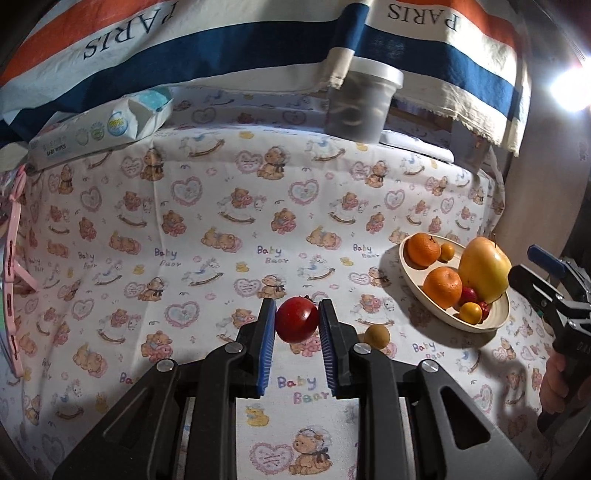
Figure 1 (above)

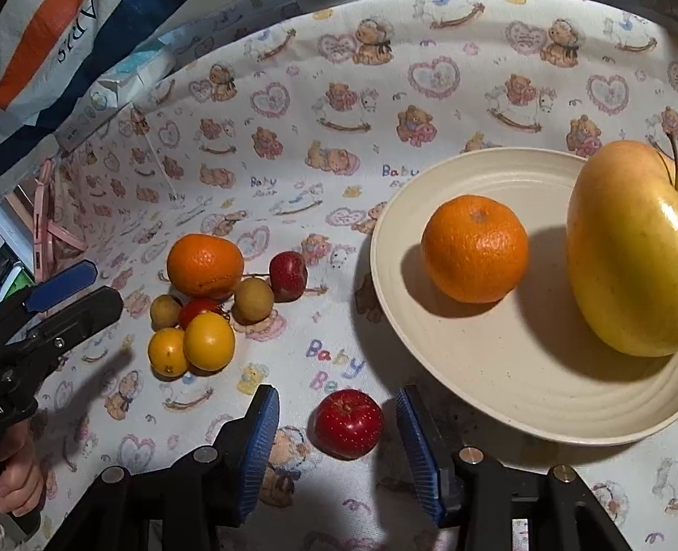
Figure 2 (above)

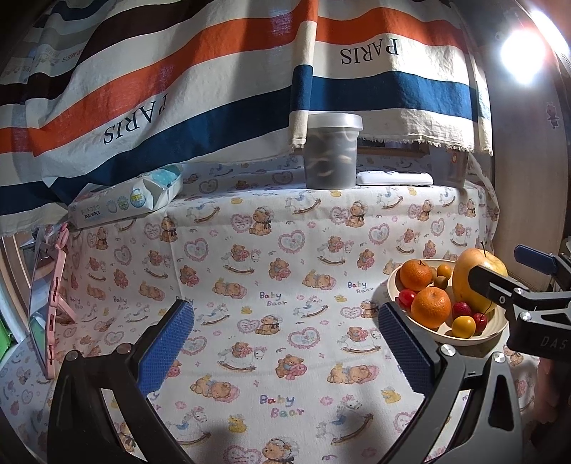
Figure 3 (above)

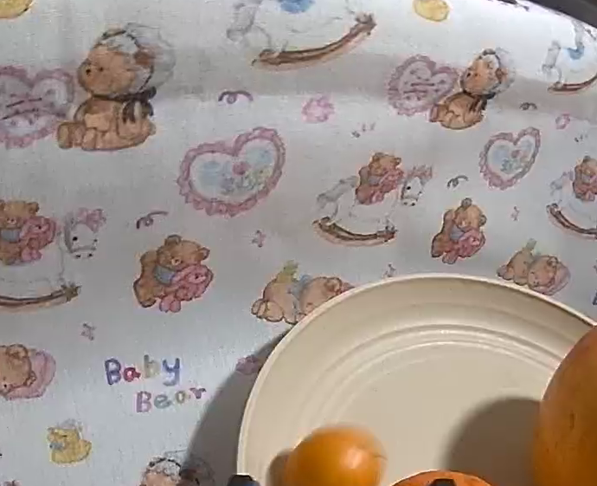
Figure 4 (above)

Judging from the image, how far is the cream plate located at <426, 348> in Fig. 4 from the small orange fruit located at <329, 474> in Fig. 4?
8.7 cm
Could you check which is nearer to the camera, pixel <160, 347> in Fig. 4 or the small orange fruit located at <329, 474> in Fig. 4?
The small orange fruit located at <329, 474> in Fig. 4
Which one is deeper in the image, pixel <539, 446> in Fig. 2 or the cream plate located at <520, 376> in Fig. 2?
The cream plate located at <520, 376> in Fig. 2
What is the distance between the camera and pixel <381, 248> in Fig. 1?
32.4 cm
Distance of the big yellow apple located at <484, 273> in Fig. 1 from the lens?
20.7 cm
